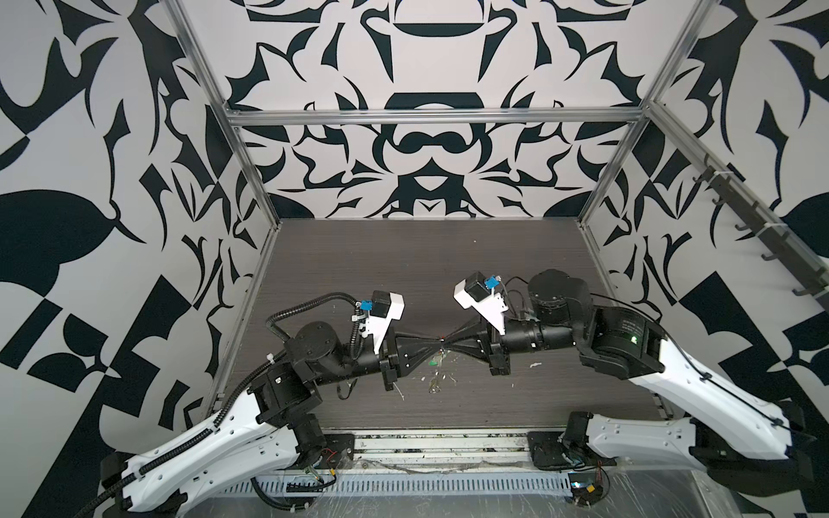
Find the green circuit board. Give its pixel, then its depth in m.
(586, 488), 0.711 m
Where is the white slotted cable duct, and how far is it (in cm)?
(544, 483), 71.7 cm
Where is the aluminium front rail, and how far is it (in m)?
(447, 450), 0.768 m
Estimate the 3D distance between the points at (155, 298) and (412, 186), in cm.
79.5
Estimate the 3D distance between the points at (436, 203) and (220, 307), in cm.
77.7
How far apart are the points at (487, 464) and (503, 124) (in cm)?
90.7
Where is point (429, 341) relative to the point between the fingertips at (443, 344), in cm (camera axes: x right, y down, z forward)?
-2.2, -0.6, -0.7
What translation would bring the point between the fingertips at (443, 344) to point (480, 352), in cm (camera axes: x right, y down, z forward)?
5.6, 0.5, -2.8
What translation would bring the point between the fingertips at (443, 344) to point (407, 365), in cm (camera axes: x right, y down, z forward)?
-5.8, 3.0, -1.5
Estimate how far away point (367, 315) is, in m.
0.49
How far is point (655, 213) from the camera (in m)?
0.92
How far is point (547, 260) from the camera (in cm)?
112.8
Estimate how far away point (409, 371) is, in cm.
52.6
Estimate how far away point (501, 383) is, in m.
0.85
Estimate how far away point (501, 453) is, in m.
0.75
